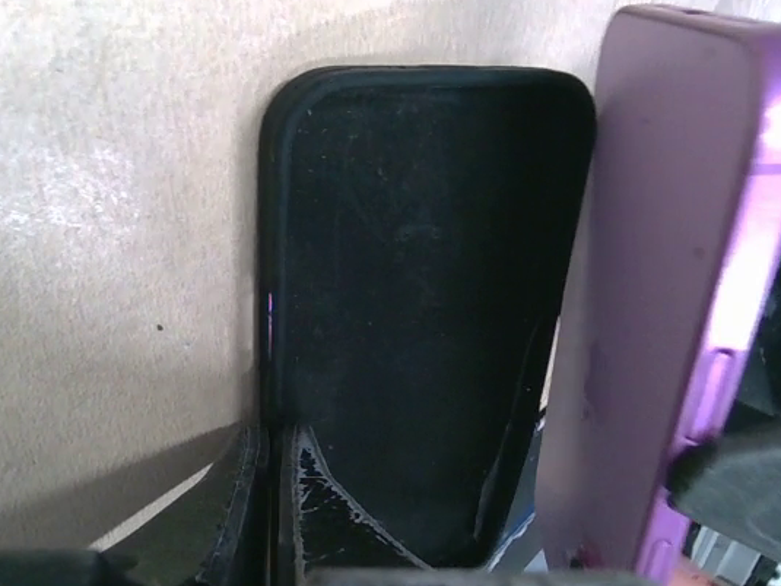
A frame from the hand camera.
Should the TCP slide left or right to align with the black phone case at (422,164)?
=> right
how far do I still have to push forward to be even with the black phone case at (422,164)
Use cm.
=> 3.7 centimeters
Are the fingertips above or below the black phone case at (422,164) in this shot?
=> below
